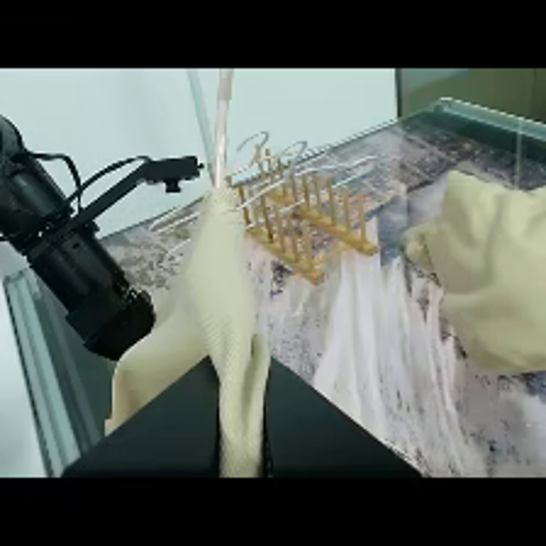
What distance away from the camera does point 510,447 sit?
0.56m

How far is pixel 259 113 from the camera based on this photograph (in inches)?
45.47

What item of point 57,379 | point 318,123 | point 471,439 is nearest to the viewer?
point 471,439

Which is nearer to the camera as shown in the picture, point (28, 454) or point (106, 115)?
point (28, 454)

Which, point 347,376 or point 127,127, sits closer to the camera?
point 347,376

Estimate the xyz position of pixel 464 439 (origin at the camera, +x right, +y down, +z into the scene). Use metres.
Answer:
(0.236, 0.143, 0.580)

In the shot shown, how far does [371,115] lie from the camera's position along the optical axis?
127.9 cm

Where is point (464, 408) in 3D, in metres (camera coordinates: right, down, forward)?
(0.250, 0.117, 0.613)

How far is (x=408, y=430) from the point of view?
0.60 m

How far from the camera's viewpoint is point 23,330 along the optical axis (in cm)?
96.0

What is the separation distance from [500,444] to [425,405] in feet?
0.29

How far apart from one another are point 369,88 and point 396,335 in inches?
28.93

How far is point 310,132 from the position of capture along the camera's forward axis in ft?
4.03

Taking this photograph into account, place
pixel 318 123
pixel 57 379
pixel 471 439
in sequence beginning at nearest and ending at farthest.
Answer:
1. pixel 471 439
2. pixel 57 379
3. pixel 318 123

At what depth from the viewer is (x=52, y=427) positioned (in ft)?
2.42

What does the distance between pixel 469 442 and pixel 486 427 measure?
28mm

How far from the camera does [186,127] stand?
3.576 ft

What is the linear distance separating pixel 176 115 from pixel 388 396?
2.277ft

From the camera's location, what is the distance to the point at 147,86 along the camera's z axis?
1025mm

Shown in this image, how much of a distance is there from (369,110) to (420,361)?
2.556 feet

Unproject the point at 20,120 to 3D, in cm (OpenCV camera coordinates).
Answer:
(-37.0, -31.1, 95.8)

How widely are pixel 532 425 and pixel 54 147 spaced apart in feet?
2.83

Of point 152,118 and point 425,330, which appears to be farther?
point 152,118
